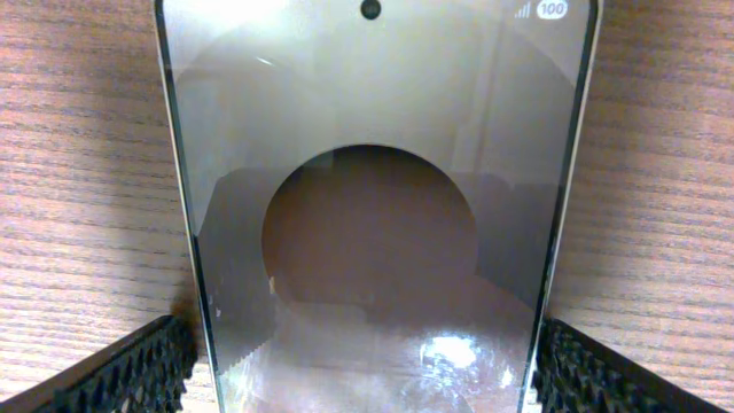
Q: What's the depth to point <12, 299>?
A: about 94 mm
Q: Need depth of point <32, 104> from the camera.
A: about 78 mm
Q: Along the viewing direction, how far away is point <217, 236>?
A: about 79 mm
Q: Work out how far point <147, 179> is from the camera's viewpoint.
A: about 83 mm
